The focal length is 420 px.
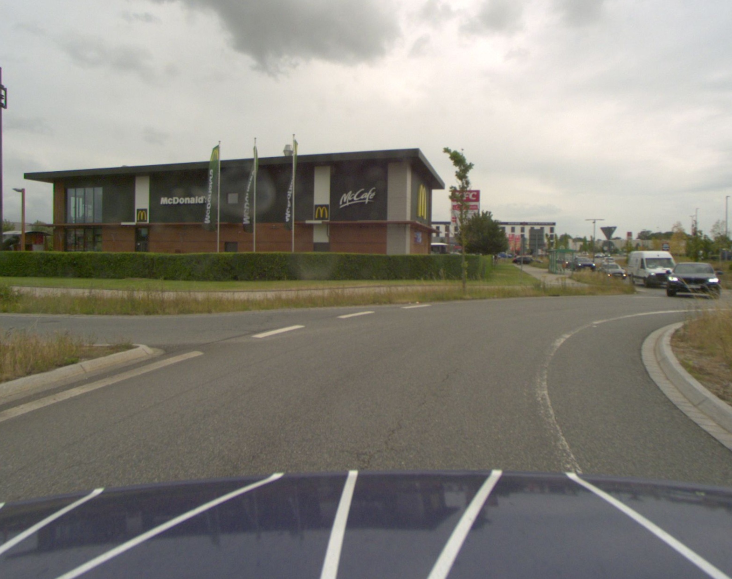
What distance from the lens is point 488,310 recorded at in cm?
1331

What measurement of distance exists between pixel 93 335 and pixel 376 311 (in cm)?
727

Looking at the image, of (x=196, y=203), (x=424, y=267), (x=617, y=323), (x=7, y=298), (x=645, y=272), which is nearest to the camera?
(x=617, y=323)

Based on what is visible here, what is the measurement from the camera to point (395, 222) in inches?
1238

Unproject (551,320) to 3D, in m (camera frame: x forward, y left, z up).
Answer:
(11.36, -4.83, -0.79)

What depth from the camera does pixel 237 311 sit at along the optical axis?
12921mm

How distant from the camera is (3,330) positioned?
32.5 feet

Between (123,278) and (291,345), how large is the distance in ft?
64.6

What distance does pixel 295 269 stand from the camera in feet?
77.6

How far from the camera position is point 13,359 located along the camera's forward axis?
5916 millimetres

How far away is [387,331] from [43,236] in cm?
5225

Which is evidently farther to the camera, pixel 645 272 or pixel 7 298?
pixel 645 272

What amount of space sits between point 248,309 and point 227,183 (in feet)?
89.7

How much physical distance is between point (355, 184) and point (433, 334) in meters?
25.5

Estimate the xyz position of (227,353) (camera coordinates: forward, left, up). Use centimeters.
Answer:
(738, 240, -108)

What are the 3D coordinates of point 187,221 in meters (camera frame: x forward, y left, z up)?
(38.66, 16.65, 6.36)

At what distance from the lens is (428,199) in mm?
42372

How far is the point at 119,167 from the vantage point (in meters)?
38.4

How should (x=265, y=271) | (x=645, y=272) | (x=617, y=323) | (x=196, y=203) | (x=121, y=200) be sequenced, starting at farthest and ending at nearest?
(x=121, y=200) > (x=196, y=203) > (x=645, y=272) > (x=265, y=271) > (x=617, y=323)

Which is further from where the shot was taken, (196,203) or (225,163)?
(196,203)

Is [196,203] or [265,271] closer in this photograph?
[265,271]

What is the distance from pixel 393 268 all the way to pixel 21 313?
18.3 meters

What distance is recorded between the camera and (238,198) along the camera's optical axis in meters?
39.0
